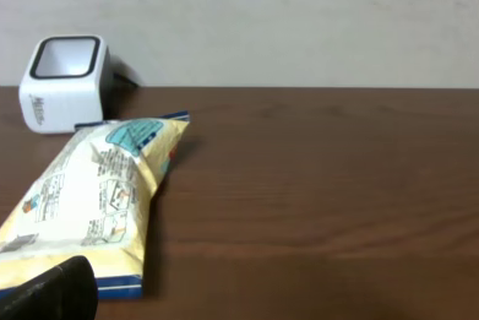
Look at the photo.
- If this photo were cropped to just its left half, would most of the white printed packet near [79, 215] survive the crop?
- Yes.
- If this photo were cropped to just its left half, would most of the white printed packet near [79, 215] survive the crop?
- Yes.
